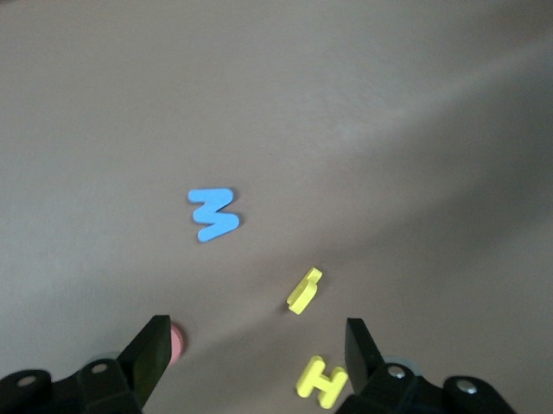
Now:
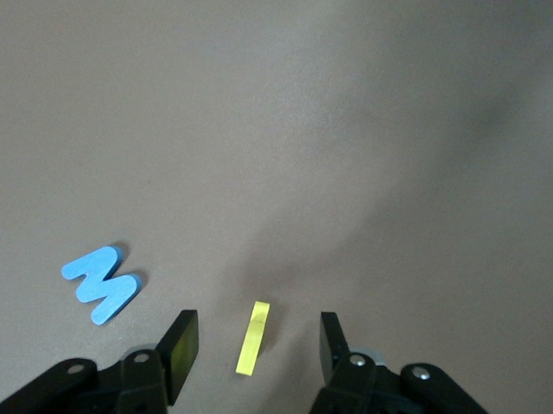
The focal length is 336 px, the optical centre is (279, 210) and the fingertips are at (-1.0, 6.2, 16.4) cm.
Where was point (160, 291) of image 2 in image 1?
[250, 233]
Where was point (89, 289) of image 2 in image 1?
[203, 214]
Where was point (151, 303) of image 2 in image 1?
[241, 240]
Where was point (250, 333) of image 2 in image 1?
[303, 287]
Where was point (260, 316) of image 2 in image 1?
[314, 278]
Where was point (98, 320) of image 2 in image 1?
[202, 238]
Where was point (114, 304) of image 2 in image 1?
[216, 231]
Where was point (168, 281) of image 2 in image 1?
[257, 228]
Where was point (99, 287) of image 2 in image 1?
[211, 215]
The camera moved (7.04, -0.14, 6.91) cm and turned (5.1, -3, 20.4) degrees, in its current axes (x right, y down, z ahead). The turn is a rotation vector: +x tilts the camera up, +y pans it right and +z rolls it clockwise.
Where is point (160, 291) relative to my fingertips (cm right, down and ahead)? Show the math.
Same point in image 1: (250, 233)
Lens distortion: small
Without the rotation = (250, 233) rotated by (-5.1, 3, -20.4) degrees = (282, 268)
Shift in x = 282 - 160 = 122 px
Pixels from centre = 282 - 279 = 3 px
Depth = (focal length × move right - pixels from centre × move ahead) / shift = (336 × 7.04 - 3 × 6.91) / 122 = (2365.44 - 20.73) / 122 = 2344.71 / 122 = 19.2 cm
Right of the camera = (x - centre x) × depth / focal length = (160 - 279) × 19.2 / 336 = -6.8 cm
Down from the camera = (y - centre y) × depth / focal length = (291 - 210) × 19.2 / 336 = 4.6 cm
Offset = (right, down, depth) - fingertips = (-6.8, 4.6, 19.2) - (-1.0, 6.2, 16.4) = (-5.8, -1.6, 2.8) cm
Between the fingers? no
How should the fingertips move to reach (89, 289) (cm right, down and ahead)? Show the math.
Same point in image 1: (203, 214)
Lens distortion: small
Without the rotation = (203, 214) rotated by (-5.1, 3, -20.4) degrees = (232, 266)
Shift in x = 232 - 89 = 143 px
Pixels from centre = 232 - 279 = -47 px
Depth = (focal length × move right - pixels from centre × move ahead) / shift = (336 × 7.04 - (-47) × 6.91) / 143 = (2365.44 - (-324.77)) / 143 = 2690.21 / 143 = 18.8 cm
Right of the camera = (x - centre x) × depth / focal length = (89 - 279) × 18.8 / 336 = -10.6 cm
Down from the camera = (y - centre y) × depth / focal length = (289 - 210) × 18.8 / 336 = 4.4 cm
Offset = (right, down, depth) - fingertips = (-10.6, 4.4, 18.8) - (-1.0, 6.2, 16.4) = (-9.6, -1.8, 2.4) cm
Between the fingers? no
